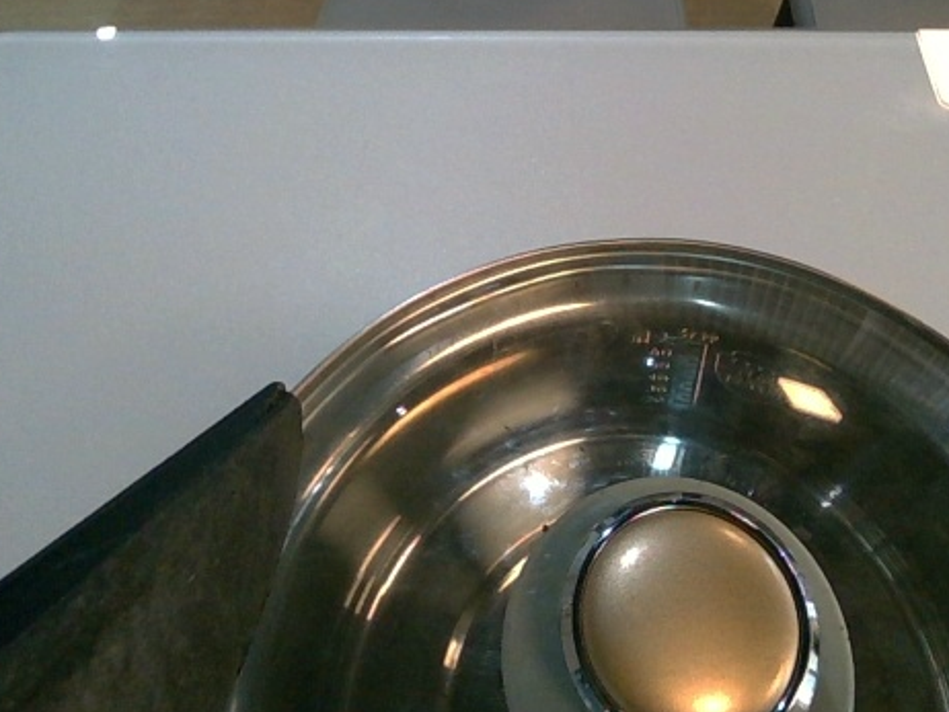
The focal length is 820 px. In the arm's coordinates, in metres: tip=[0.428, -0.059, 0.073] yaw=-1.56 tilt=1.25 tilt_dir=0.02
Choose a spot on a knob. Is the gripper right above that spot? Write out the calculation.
Knob: pixel (695, 616)
Going straight down, the gripper lands at: (609, 588)
Offset right in the image ≈ 0.015 m
Offset up in the image ≈ -0.004 m
Image right, in the arm's axes = (cos(yaw), sin(yaw)) = (cos(-1.56), sin(-1.56)) = (0.011, -1.000)
Image up, in the arm's axes = (-sin(yaw), cos(yaw)) = (1.000, 0.011)
Move = offset right × image right + offset up × image up = 0.015 × (0.011, -1.000) + (-0.004) × (1.000, 0.011) = (-0.004, -0.015) m
New position = tip + move = (0.428, -0.059) + (-0.004, -0.015) = (0.424, -0.074) m
Distance to move = √((-0.004)² + (-0.015)²) = 0.016 m
Lined up (within 0.02 m)? 0.016 < 0.02, so yes
